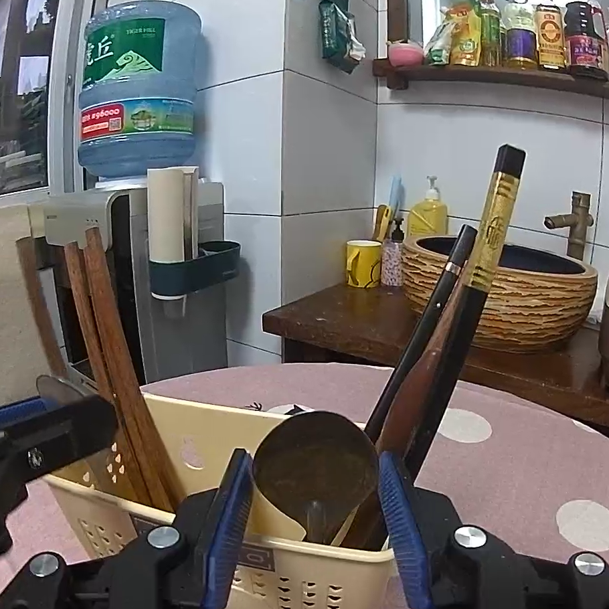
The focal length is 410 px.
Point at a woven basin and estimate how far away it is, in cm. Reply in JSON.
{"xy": [539, 298], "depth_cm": 54.5}
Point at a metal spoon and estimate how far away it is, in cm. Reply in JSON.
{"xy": [316, 465], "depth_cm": 12.1}
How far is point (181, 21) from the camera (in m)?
0.587
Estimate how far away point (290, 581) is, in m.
0.122
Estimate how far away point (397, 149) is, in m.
0.971
